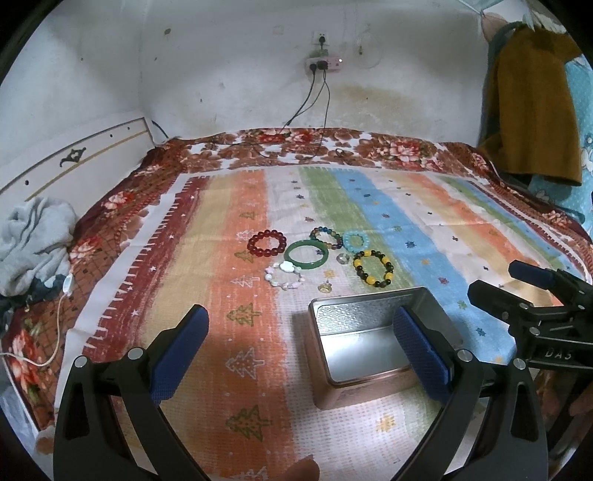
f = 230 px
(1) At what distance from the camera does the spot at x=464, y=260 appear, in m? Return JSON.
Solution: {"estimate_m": 0.387}
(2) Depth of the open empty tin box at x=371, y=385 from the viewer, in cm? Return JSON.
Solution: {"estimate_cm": 15.4}
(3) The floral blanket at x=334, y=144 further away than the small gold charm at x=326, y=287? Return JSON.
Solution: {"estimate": true}
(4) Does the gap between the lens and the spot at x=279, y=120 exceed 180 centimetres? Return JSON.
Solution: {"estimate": false}
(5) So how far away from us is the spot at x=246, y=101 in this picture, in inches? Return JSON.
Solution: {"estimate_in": 39.0}
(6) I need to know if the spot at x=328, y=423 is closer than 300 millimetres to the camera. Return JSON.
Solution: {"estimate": true}
